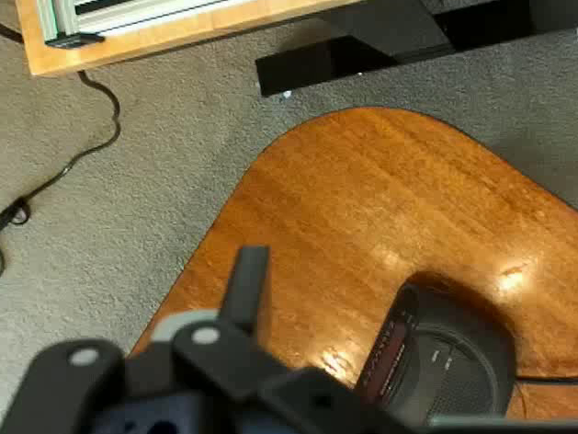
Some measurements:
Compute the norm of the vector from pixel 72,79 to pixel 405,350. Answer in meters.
Approx. 1.12 metres.

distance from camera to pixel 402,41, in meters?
Approx. 0.93 metres.

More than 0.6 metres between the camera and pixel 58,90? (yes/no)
Yes.

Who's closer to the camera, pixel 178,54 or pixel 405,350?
Pixel 405,350.

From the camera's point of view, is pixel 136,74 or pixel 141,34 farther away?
Pixel 136,74.

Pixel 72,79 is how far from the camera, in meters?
Approx. 1.41 metres.

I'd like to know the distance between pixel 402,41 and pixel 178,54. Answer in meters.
Approx. 0.55 metres.

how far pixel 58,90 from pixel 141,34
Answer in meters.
Approx. 0.92 metres.

